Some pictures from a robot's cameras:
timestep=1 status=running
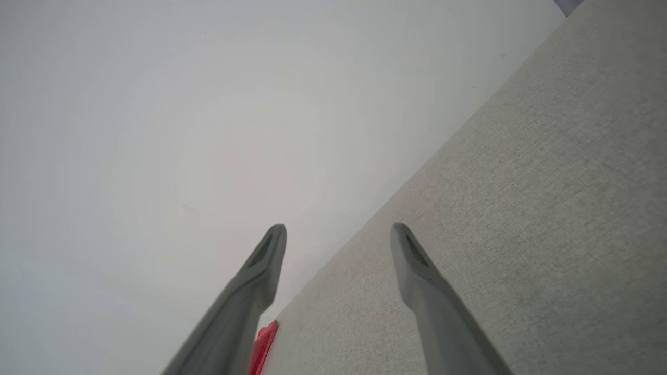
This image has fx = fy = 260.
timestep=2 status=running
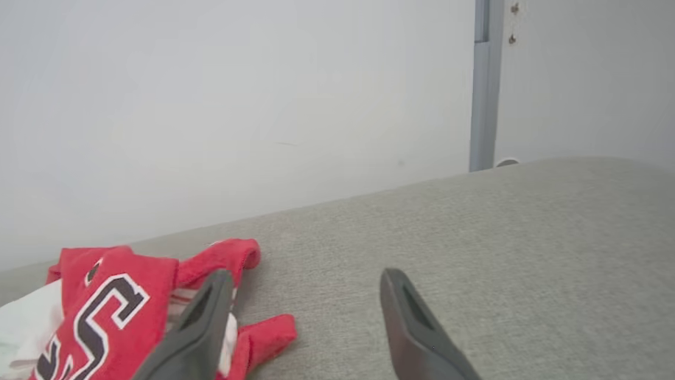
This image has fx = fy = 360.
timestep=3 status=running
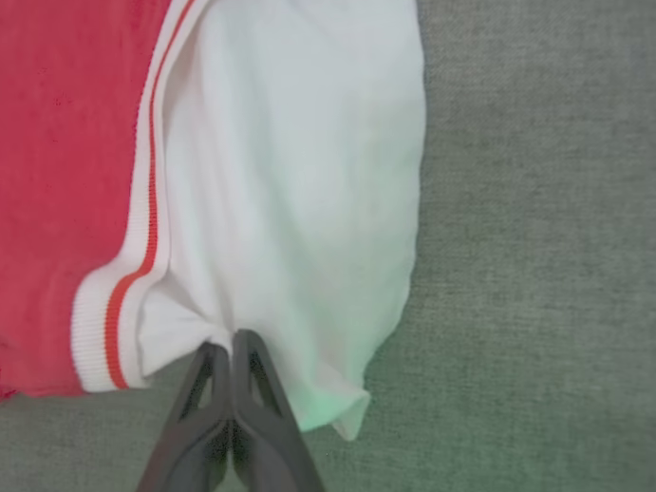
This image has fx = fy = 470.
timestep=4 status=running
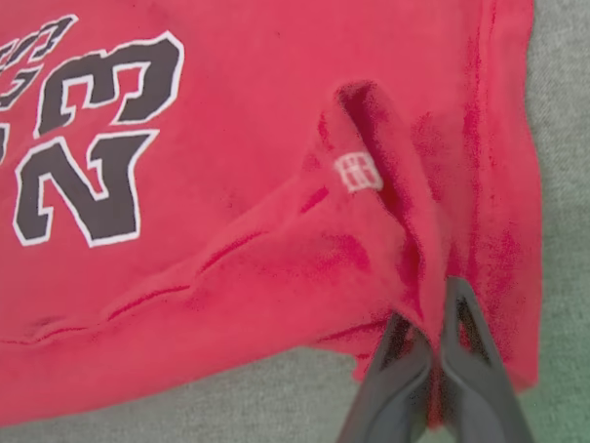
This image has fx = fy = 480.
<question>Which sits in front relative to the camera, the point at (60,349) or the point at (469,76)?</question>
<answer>The point at (469,76), by the look of it.</answer>
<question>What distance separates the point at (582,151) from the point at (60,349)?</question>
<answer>It comes to 0.179 meters.</answer>
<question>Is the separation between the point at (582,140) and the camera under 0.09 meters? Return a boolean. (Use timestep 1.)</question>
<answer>false</answer>
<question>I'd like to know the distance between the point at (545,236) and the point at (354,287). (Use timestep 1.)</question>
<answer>Looks like 0.258 meters.</answer>
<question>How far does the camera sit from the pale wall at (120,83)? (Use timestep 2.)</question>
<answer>0.402 meters, roughly.</answer>
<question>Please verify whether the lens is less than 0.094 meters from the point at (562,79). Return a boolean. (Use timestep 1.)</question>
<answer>false</answer>
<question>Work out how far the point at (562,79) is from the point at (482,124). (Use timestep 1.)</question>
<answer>0.081 meters</answer>
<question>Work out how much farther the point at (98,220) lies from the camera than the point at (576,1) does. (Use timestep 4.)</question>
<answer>My estimate is 0.069 meters.</answer>
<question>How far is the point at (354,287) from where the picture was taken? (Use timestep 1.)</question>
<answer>0.374 meters or so.</answer>
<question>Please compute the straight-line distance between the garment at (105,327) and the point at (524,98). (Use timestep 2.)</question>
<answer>It's about 0.563 meters.</answer>
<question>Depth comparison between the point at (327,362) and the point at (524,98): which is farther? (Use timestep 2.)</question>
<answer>That would be the point at (524,98).</answer>
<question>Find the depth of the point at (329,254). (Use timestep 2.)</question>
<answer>The depth is 0.271 meters.</answer>
